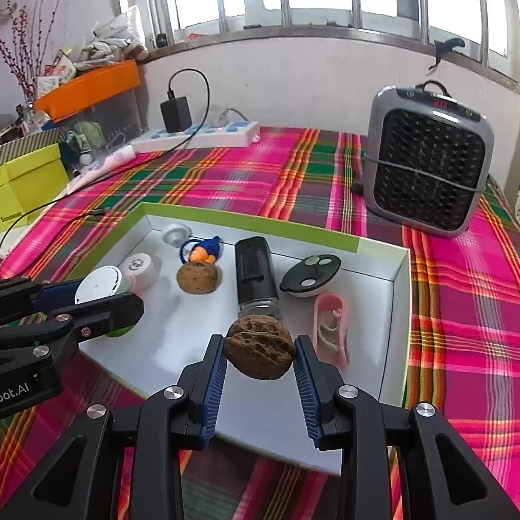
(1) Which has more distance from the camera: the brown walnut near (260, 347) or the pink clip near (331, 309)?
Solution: The pink clip
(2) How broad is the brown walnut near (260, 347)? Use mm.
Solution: 29 mm
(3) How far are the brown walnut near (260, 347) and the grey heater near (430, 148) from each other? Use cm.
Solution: 20.2 cm
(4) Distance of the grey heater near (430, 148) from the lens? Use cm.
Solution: 16.0 cm
